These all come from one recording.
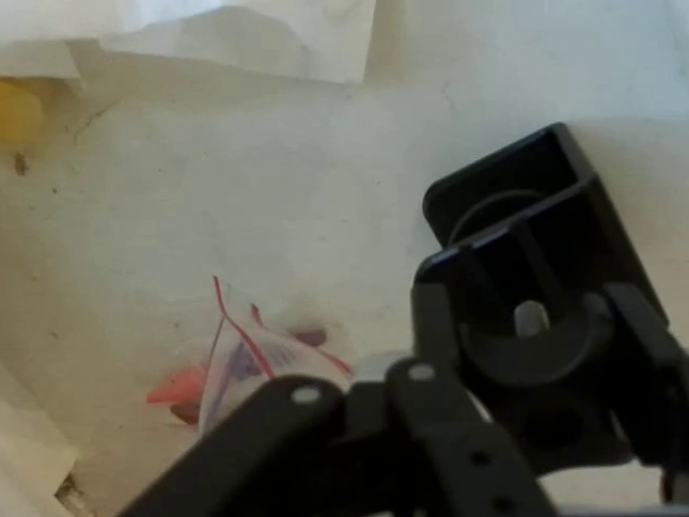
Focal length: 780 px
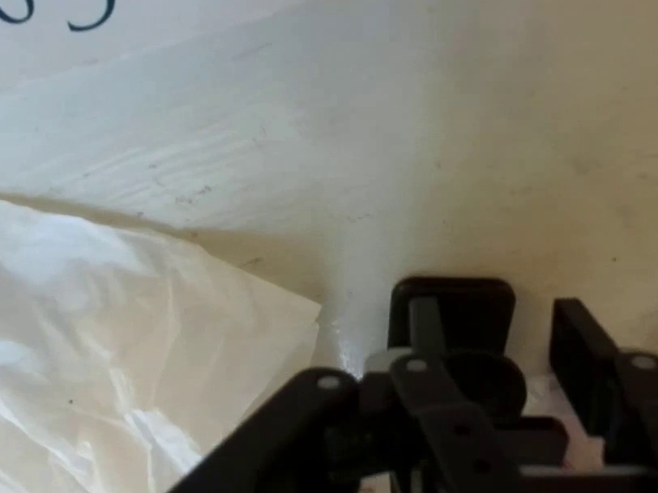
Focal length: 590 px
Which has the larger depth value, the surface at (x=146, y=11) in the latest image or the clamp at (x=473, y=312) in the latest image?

the clamp at (x=473, y=312) in the latest image

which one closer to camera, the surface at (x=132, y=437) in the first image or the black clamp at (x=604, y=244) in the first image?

the black clamp at (x=604, y=244) in the first image

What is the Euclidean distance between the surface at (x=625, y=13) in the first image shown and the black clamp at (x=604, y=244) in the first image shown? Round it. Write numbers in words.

three inches

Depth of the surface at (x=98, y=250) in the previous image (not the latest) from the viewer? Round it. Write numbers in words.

eleven inches

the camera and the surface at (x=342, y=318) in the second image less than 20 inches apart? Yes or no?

yes

